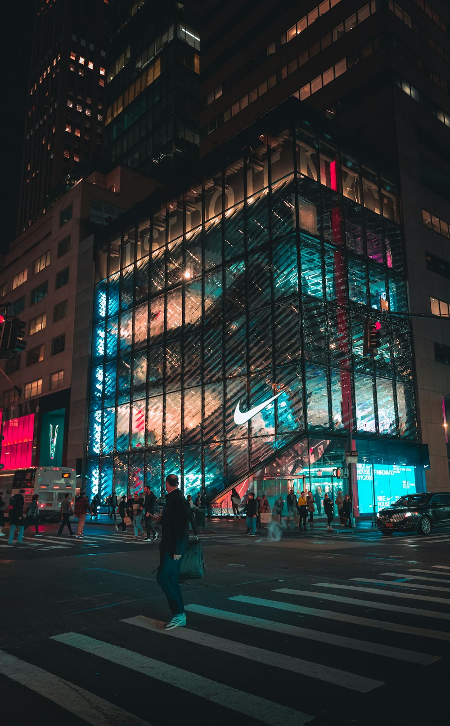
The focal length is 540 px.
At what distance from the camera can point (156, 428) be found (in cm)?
4272

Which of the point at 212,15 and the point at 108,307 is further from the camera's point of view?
the point at 212,15

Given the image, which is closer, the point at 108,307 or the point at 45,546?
the point at 45,546

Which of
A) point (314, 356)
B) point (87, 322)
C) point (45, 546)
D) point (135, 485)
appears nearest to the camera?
point (45, 546)

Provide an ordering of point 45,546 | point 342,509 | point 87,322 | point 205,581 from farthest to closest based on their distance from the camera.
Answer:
point 87,322
point 342,509
point 45,546
point 205,581

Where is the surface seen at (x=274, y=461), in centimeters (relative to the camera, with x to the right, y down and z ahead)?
(300, 595, 3275)

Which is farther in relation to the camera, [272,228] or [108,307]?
[108,307]

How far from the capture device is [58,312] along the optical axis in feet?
190

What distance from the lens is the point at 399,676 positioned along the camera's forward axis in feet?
16.2

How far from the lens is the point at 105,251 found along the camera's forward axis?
174 feet

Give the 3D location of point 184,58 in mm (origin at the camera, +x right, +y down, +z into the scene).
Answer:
(-5301, -39658, 70625)

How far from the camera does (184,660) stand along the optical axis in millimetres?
5539

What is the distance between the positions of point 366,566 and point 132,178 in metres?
58.2

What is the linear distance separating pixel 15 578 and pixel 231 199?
33.6 meters

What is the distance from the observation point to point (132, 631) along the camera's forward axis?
6.72 meters

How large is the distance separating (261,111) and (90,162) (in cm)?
2296

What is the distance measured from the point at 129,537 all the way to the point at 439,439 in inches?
1028

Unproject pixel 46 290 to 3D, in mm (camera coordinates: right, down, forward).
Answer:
(-20246, -8272, 61562)

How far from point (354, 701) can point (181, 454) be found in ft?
117

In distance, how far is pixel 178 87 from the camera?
69.0 metres

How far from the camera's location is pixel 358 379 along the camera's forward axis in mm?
35594

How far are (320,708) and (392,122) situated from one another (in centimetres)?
4521

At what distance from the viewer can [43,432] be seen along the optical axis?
56062mm
